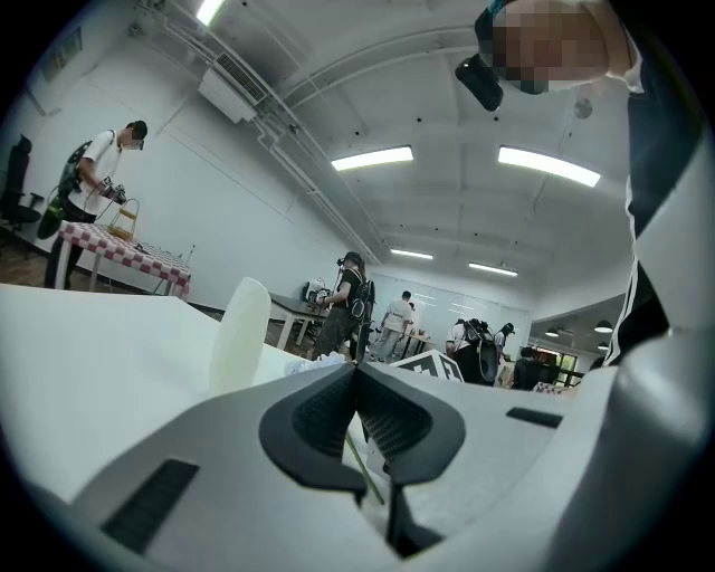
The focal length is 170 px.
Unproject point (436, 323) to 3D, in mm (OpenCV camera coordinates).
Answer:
(2370, 1239, 4689)

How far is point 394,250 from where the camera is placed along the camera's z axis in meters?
4.81

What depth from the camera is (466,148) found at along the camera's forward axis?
187.3 cm

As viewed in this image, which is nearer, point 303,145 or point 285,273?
point 303,145

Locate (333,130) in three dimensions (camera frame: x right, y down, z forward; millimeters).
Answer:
(-412, -2651, 2317)

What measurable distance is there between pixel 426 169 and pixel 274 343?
13.171 ft

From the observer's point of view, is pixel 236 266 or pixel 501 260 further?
pixel 501 260

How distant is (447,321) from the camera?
4.58 m

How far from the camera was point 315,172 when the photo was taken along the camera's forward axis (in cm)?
314.5

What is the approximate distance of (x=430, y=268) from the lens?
521.4 centimetres

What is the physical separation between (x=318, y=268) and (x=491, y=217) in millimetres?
4289

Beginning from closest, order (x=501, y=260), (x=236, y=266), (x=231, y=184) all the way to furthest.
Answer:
1. (x=231, y=184)
2. (x=236, y=266)
3. (x=501, y=260)

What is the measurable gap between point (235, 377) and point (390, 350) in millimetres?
3673

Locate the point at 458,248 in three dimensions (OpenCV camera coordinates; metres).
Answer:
(3.124, -1.038, 4.672)

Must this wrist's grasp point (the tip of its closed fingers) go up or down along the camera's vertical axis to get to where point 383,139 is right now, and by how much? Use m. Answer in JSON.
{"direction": "up", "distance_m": 2.438}

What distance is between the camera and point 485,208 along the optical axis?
2.87m

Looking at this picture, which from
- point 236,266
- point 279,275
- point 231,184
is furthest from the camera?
point 279,275

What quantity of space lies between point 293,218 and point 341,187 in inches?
56.14

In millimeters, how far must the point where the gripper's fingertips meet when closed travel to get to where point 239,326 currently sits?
207

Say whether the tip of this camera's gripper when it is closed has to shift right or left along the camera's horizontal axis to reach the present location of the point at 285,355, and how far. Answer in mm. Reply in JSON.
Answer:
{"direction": "left", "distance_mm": 248}

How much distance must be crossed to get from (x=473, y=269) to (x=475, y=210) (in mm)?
2216

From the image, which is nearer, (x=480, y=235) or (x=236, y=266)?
(x=236, y=266)

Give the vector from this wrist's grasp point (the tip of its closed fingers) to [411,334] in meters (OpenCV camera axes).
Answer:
(1.344, 1.250, 3.848)

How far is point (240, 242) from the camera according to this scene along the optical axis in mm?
2529

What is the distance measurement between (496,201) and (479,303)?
2950mm

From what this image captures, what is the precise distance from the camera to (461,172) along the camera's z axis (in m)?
2.35

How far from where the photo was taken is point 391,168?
2878mm
